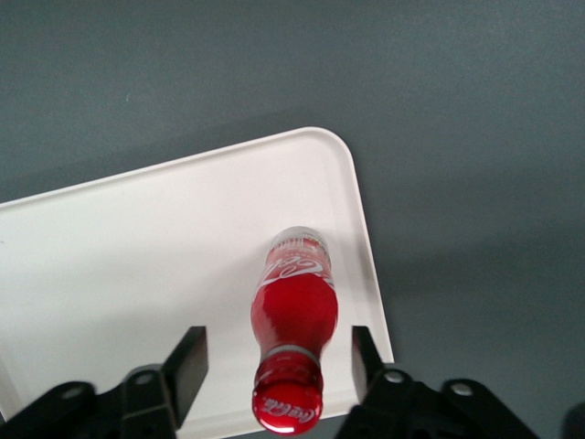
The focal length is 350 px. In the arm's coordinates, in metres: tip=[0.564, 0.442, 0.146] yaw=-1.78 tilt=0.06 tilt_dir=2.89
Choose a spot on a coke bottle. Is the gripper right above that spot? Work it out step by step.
Coke bottle: at (293, 315)
Going straight down, the gripper lands at: (274, 340)
Error right in the image ≈ 0.008 m
Error up in the image ≈ 0.004 m
Image right, in the arm's axes = (cos(yaw), sin(yaw)) = (cos(-1.78), sin(-1.78)) = (-0.208, -0.978)
Image up, in the arm's axes = (-sin(yaw), cos(yaw)) = (0.978, -0.208)
Move = error right · image right + error up · image up = 0.008 · (-0.208, -0.978) + 0.004 · (0.978, -0.208) = (0.002, -0.009) m
New position = tip + move = (0.564, 0.442) + (0.002, -0.009) = (0.566, 0.433) m
Length of the move = √(0.002² + (-0.009)²) = 0.009 m
Lined up (within 0.02 m)? 0.009 < 0.02, so yes
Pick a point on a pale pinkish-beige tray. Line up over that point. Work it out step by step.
Pale pinkish-beige tray: at (137, 247)
Going straight down, the gripper lands at: (274, 340)
Error right in the image ≈ -0.131 m
Error up in the image ≈ 0.001 m
Image right, in the arm's axes = (cos(yaw), sin(yaw)) = (cos(-1.78), sin(-1.78)) = (-0.208, -0.978)
Image up, in the arm's axes = (-sin(yaw), cos(yaw)) = (0.978, -0.208)
Move = error right · image right + error up · image up = -0.131 · (-0.208, -0.978) + 0.001 · (0.978, -0.208) = (0.028, 0.128) m
New position = tip + move = (0.564, 0.442) + (0.028, 0.128) = (0.592, 0.570) m
Length of the move = √(0.028² + 0.128²) = 0.131 m
Lined up to begin with (within 0.02 m)? 0.131 ≥ 0.02, so no
